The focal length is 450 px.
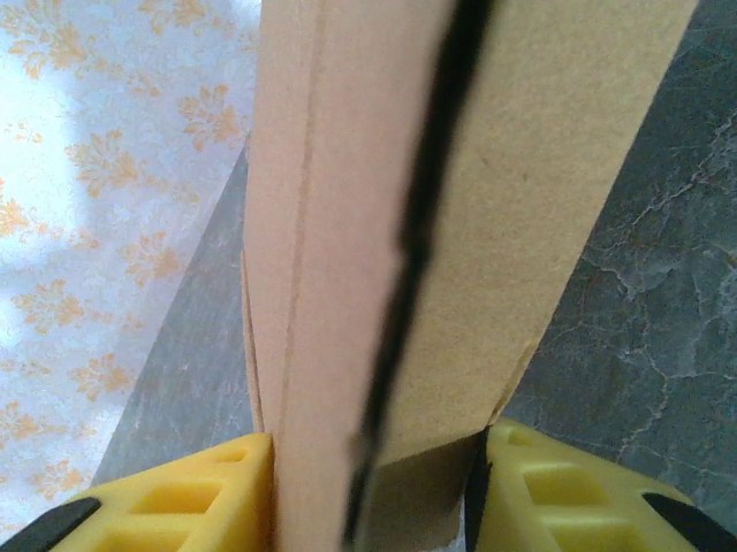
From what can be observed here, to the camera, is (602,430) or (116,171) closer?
(602,430)

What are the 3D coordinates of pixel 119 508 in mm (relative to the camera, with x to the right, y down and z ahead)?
(-33, 32, 61)

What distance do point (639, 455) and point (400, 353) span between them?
3.47 inches

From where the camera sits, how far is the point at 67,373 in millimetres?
444

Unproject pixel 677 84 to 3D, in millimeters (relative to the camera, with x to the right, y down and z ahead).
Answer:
(91, -56, 130)

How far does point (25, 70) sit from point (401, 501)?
398 mm

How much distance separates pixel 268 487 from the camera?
7.7 centimetres

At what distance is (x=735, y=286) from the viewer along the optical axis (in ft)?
0.35

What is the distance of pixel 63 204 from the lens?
375 mm

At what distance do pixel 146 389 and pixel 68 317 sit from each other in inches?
3.89

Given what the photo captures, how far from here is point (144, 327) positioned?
0.46 meters

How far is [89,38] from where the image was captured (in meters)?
0.33

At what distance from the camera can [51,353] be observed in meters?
0.43

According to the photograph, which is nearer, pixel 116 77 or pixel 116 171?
pixel 116 77

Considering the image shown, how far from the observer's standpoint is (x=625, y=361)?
121mm

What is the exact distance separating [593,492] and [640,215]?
0.09 meters

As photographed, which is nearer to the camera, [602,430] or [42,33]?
[602,430]

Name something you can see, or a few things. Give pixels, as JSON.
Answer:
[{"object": "cardboard", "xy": [346, 288]}]
